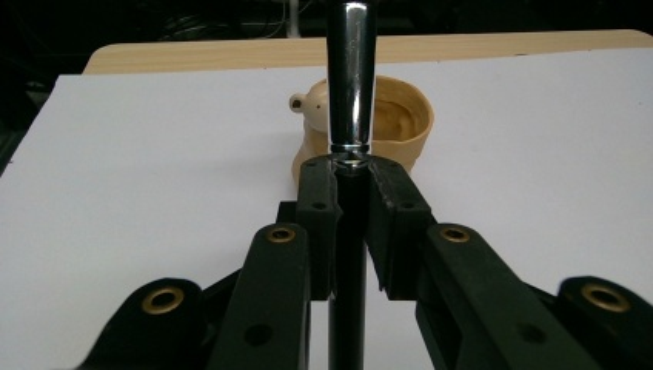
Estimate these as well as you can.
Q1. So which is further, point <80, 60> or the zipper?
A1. no zipper in this image

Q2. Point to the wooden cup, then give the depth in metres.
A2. <401, 122>, 0.230 m

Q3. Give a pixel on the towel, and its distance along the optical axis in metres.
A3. towel not found

